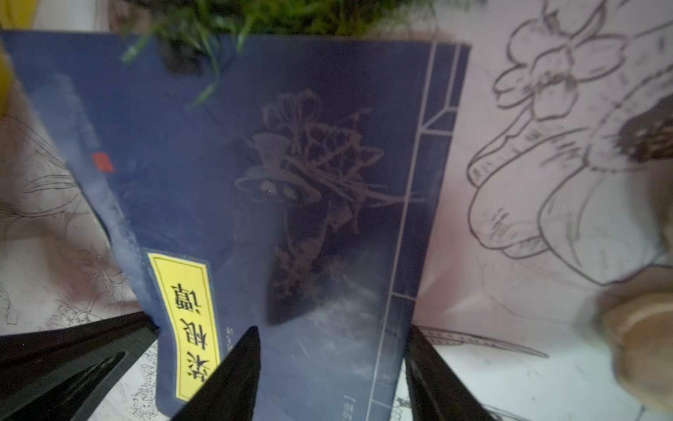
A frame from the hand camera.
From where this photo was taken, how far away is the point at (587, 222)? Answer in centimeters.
6.8cm

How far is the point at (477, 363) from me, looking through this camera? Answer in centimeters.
9.3cm

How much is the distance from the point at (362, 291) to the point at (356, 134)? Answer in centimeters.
5.7cm

